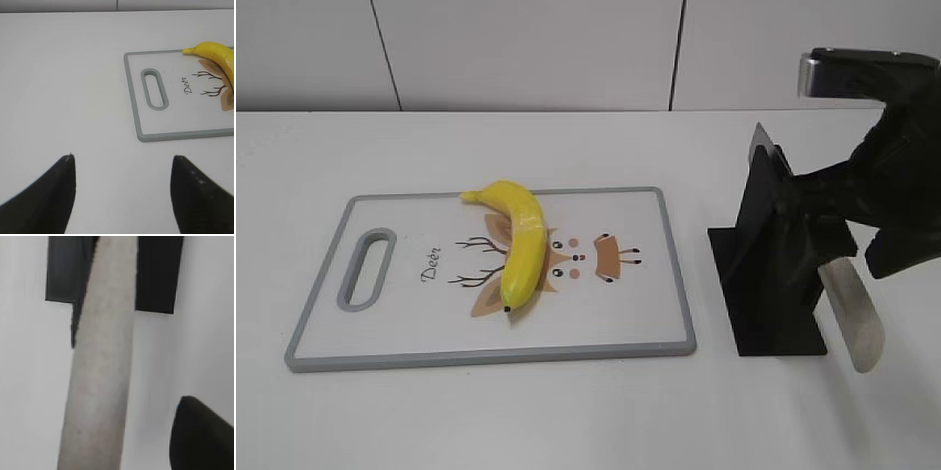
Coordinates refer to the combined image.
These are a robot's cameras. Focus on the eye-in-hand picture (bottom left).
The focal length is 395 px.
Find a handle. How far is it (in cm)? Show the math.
Position in the image: (97, 371)
Edge pixels: (70, 378), (129, 386)
Size in pixels = √((129 - 70)² + (386 - 378)²) = 60 px
Physical size ≈ 1.7 cm
Distance = focal length · physical size / size in pixels = 395 · 1.7 / 60 = 11.2 cm
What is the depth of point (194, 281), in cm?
23.3
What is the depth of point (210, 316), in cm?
23.7
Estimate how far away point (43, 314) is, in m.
0.248
